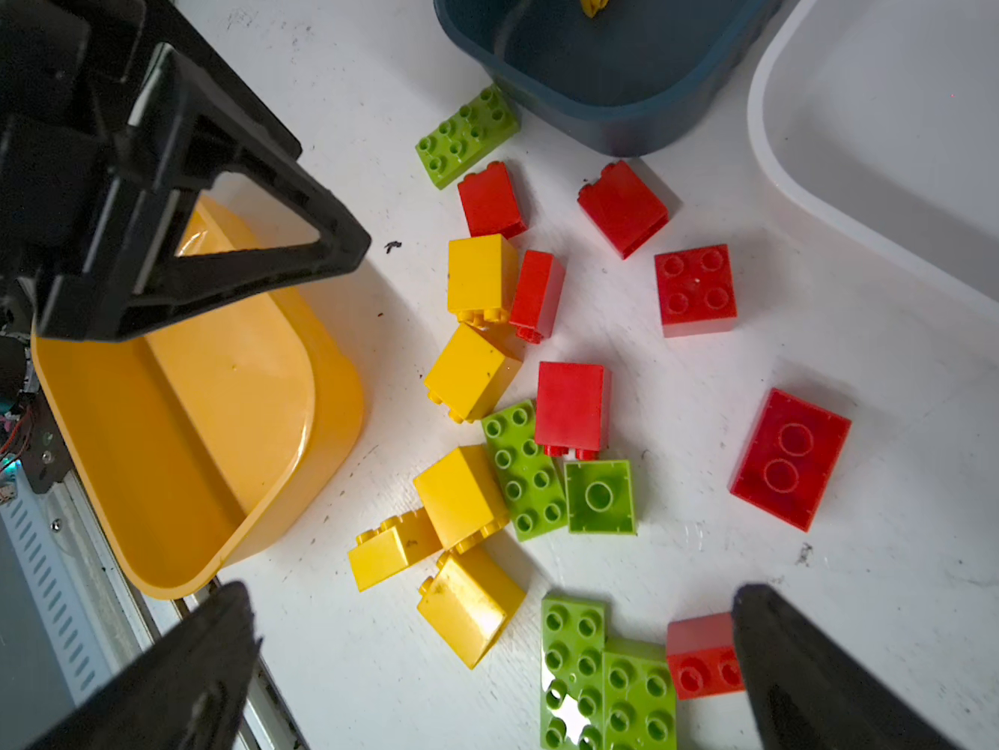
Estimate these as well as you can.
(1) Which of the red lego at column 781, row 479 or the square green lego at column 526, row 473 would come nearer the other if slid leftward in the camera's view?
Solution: The red lego
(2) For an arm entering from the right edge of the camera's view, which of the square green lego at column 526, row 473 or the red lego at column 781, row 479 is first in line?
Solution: The red lego
